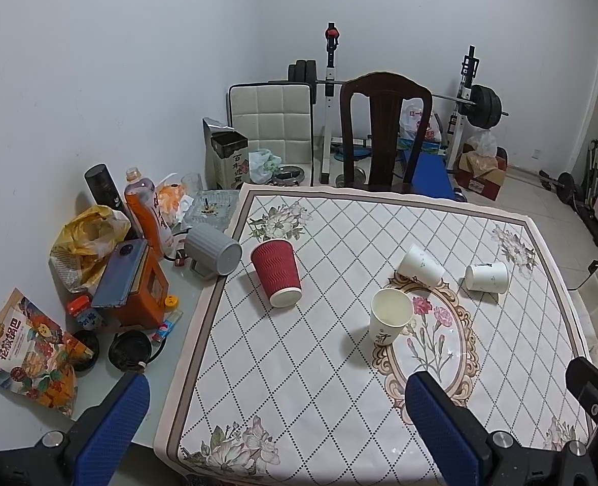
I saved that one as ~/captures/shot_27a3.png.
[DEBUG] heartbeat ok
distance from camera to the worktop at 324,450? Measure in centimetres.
39
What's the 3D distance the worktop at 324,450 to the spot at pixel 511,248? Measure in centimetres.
70
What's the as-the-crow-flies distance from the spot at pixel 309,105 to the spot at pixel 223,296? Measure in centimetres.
112
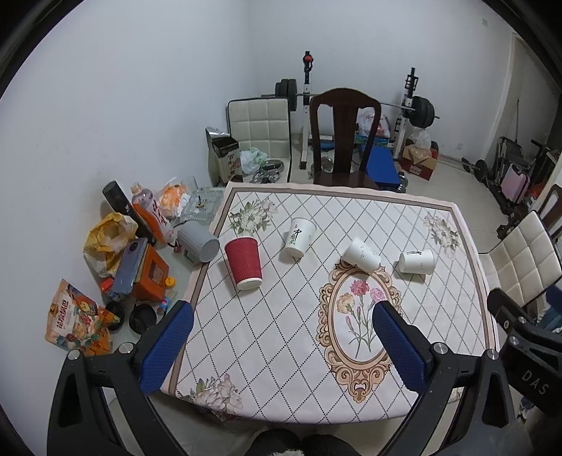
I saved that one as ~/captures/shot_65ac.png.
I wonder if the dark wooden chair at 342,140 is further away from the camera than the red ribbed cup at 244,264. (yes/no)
yes
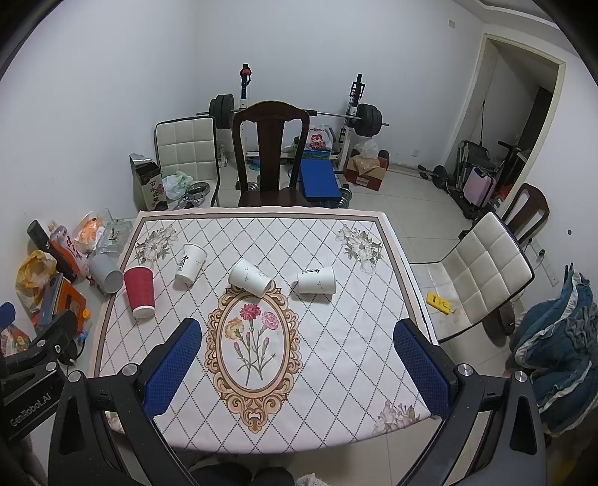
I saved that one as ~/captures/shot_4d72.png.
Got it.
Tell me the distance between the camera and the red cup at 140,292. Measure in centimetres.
45
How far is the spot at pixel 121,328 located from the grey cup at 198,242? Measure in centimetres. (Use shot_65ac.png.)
36
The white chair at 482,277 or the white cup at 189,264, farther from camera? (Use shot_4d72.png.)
white chair
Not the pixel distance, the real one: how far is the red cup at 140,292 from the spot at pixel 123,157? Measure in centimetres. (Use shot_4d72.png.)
85
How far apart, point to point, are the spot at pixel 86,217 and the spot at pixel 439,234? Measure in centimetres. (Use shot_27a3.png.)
80
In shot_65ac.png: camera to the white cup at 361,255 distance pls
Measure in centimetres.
50
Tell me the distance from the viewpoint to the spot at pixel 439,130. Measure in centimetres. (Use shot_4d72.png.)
217
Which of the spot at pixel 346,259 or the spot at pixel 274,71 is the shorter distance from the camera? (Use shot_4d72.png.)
spot at pixel 346,259
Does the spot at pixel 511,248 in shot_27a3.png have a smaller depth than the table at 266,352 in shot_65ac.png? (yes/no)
no
